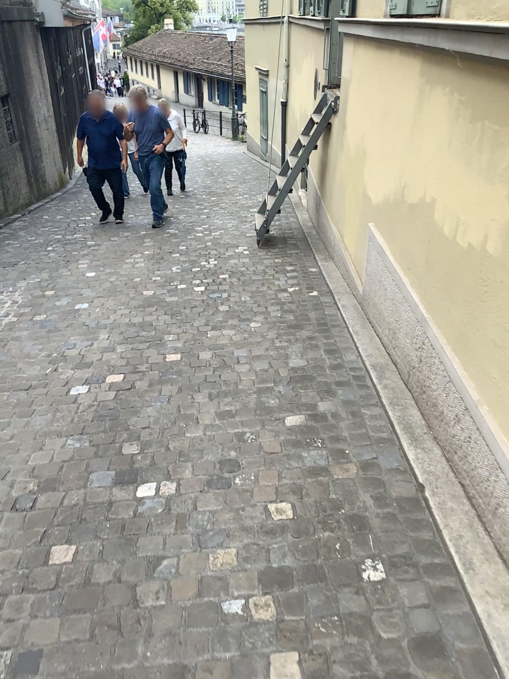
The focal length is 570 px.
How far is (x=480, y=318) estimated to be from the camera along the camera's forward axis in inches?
76.7

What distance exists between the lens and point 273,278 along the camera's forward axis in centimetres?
475

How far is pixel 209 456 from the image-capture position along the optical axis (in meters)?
2.44

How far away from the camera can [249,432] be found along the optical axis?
2.59m

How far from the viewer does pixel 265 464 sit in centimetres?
237

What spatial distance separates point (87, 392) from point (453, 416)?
6.16ft

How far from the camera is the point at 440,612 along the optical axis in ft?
5.38

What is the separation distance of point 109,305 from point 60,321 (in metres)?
0.40

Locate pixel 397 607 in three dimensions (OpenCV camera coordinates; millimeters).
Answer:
(425, 811, 1668)

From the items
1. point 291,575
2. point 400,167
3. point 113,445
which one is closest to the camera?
point 291,575

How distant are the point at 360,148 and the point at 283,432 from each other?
2269mm

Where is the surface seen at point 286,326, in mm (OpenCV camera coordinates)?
(218, -39, 3742)

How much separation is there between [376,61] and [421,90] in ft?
3.38

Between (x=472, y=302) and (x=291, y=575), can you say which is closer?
(x=291, y=575)

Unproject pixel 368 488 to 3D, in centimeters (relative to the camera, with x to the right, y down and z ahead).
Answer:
(44, 60, 218)

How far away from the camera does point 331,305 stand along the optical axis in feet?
13.4

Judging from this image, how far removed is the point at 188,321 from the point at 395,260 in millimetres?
1540

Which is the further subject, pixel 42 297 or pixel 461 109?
pixel 42 297

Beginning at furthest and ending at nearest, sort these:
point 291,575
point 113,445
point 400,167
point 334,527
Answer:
point 400,167
point 113,445
point 334,527
point 291,575

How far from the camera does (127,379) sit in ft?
10.3

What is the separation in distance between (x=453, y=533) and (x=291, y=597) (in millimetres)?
592

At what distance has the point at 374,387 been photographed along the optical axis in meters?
2.89

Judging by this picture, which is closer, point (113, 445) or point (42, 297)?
point (113, 445)
